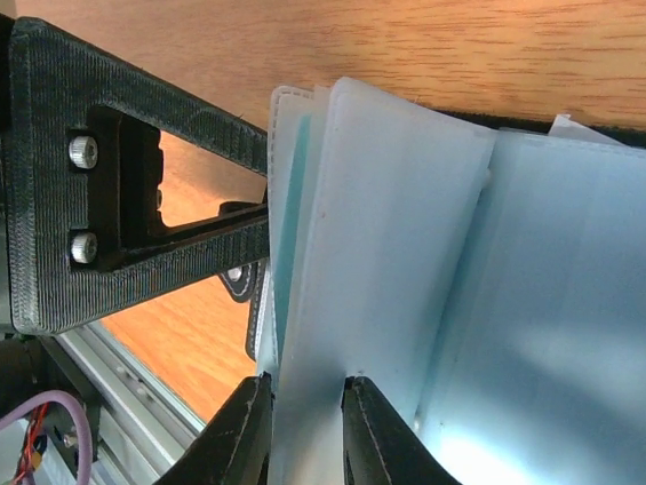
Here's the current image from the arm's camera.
The surface at [185, 55] is at a depth of 21 cm.
In the real scene, the surface at [317, 166] and the surface at [89, 192] are separated by 6 cm, point to point.
In camera coordinates, the surface at [582, 50] has a depth of 10 cm.
Measured from the camera, the closer of the surface at [608, 483] and the surface at [317, 166] is the surface at [317, 166].
For the surface at [89, 192] versus the surface at [241, 279], closer to the camera is the surface at [89, 192].
